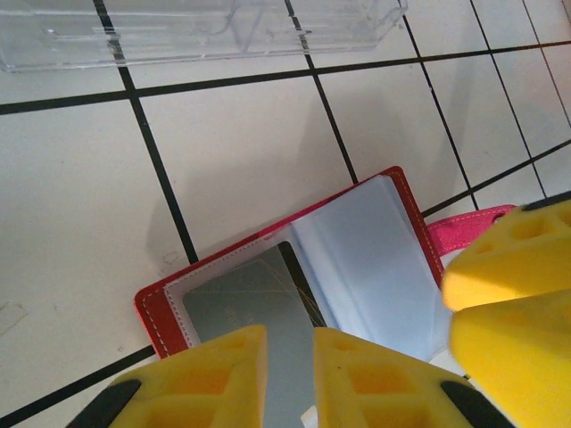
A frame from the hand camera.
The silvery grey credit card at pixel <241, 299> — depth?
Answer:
About 5.7 inches from the camera.
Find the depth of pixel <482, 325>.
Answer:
It's 3.2 inches away.
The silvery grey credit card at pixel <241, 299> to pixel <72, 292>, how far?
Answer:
Straight line: 2.4 inches.
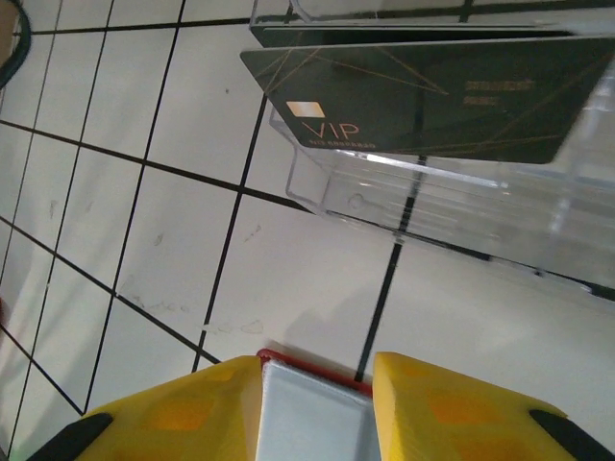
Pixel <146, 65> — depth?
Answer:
About 11.1 inches from the camera.
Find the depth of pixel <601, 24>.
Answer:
It's 5.1 inches away.
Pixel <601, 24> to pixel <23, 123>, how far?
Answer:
Straight line: 19.0 inches.
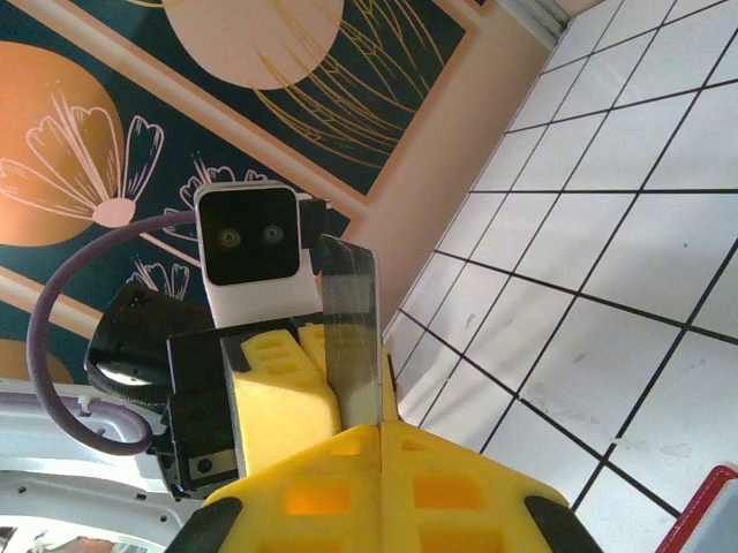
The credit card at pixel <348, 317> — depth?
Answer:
About 4.3 inches from the camera.
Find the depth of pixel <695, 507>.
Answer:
It's 9.2 inches away.
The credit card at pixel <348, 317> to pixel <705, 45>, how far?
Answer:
Straight line: 18.6 inches.
